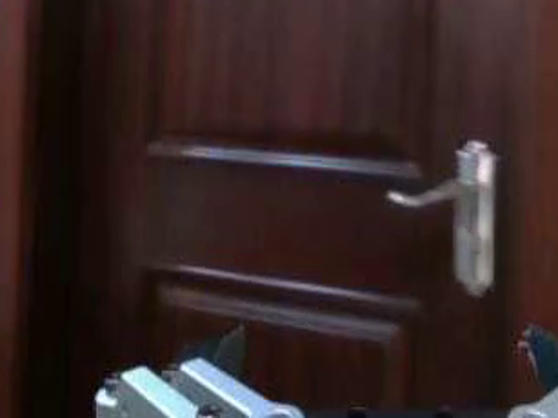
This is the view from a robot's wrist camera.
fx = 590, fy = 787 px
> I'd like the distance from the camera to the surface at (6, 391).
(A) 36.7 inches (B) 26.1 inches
A
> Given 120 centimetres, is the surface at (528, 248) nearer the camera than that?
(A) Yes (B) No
A
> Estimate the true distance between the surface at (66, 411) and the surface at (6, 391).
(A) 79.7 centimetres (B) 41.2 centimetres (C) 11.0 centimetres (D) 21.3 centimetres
C
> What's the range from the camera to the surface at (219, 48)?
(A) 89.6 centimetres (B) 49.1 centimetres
A
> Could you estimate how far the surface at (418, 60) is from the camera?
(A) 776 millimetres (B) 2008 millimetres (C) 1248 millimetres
A
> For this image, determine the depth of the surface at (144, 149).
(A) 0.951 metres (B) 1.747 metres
A
